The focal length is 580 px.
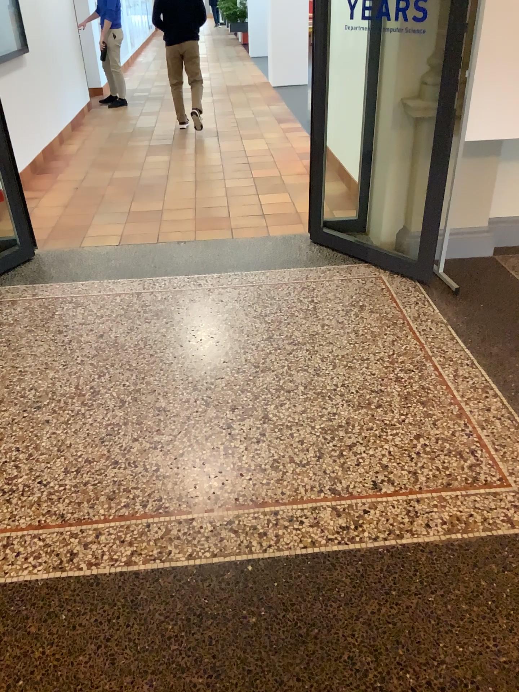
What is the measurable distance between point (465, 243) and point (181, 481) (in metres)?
2.38

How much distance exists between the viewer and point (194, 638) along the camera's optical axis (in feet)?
4.85

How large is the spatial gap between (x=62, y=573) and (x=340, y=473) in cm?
93

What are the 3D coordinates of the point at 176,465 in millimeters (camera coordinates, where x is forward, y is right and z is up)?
(2037, -293, -448)

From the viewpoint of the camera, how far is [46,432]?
2.20m

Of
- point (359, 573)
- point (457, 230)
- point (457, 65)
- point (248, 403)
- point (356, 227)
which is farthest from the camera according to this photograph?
point (356, 227)

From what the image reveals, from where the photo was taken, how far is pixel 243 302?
3.08 meters

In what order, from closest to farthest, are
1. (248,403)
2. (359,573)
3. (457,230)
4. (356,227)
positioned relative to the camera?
1. (359,573)
2. (248,403)
3. (457,230)
4. (356,227)

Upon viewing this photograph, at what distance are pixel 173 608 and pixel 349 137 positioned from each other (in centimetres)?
376

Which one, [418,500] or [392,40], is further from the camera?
[392,40]

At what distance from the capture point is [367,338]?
2.74m

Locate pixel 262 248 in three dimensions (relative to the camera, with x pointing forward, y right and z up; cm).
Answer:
(371, 2, 58)

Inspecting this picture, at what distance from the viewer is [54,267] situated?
355cm

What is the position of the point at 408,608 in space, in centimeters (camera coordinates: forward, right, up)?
(153, 40, -72)

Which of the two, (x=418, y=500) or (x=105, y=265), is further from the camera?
(x=105, y=265)

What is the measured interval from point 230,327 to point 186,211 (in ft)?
5.84

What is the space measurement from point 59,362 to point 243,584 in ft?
4.77

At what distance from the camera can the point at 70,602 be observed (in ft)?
5.18

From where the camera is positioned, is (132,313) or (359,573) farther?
(132,313)

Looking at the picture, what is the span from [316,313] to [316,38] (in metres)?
1.52

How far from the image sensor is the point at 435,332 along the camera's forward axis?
2762mm

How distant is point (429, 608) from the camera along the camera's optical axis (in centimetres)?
153

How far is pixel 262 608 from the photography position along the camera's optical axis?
154 cm
